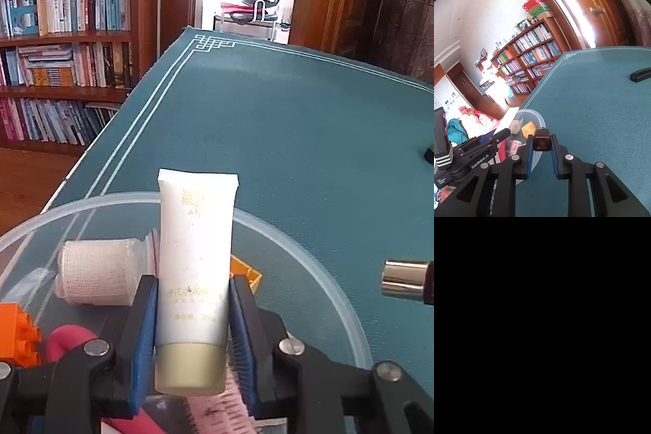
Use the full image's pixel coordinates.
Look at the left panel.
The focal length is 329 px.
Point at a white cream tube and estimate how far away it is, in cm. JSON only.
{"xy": [196, 258], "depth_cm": 11.5}
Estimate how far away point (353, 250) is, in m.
0.222
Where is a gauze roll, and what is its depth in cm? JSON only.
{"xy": [97, 271], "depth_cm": 16.1}
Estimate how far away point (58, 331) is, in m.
0.144
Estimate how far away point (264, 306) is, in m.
0.184
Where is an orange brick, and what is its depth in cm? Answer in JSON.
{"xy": [9, 336], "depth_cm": 13.0}
